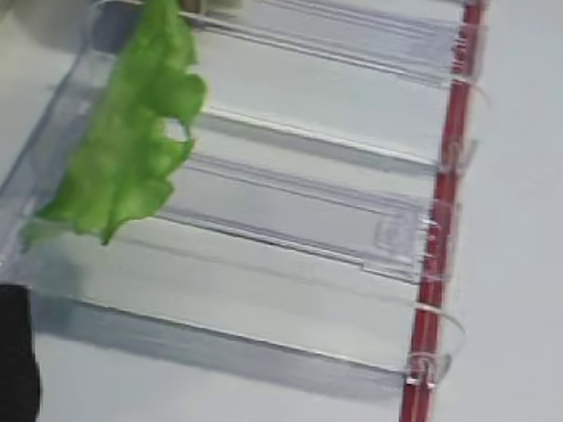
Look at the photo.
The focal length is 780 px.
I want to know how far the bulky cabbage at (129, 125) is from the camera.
Depth: 265 mm.
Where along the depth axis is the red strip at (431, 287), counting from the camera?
Maybe 321 mm.
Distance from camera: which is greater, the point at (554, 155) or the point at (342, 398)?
The point at (554, 155) sits farther back.
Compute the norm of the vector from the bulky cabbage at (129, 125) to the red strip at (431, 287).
140 mm
